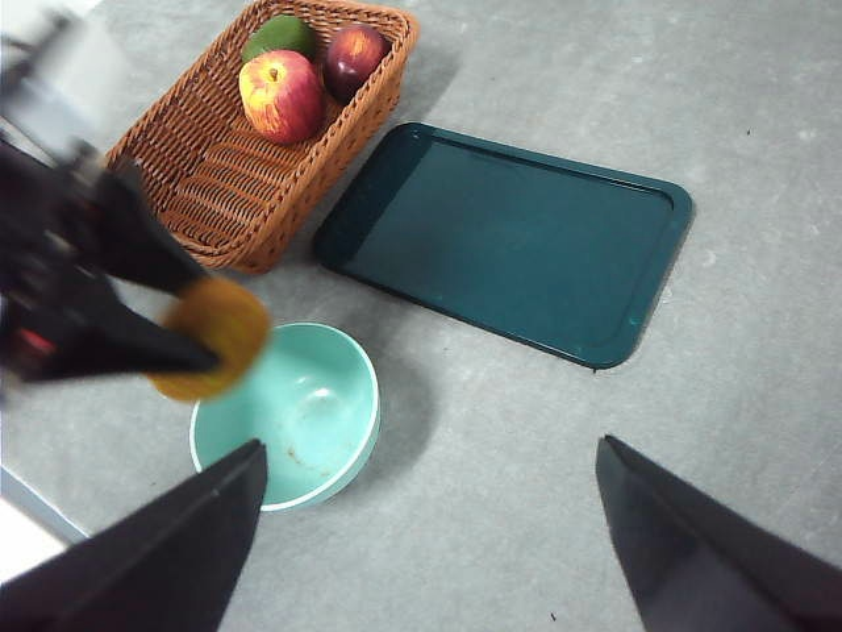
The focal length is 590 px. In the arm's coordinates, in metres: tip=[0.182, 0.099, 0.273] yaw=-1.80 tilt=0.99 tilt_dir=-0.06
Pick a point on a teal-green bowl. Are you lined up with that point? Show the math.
Teal-green bowl: at (308, 398)
Where the gripper would land if lowered vertically: (538, 621)
Gap right in the image ≈ -0.149 m
Gap up in the image ≈ 0.145 m
Image right, in the arm's axes = (cos(yaw), sin(yaw)) = (cos(-1.80), sin(-1.80)) = (-0.227, -0.974)
Image up, in the arm's axes = (-sin(yaw), cos(yaw)) = (0.974, -0.227)
Move = gap right × image right + gap up × image up = -0.149 × (-0.227, -0.974) + 0.145 × (0.974, -0.227) = (0.175, 0.112) m
Goal = tip + move = (0.182, 0.099) + (0.175, 0.112) = (0.357, 0.211) m
Length of the move = √(0.175² + 0.112²) = 0.208 m
Lined up (within 0.02 m)? 0.208 ≥ 0.02, so no
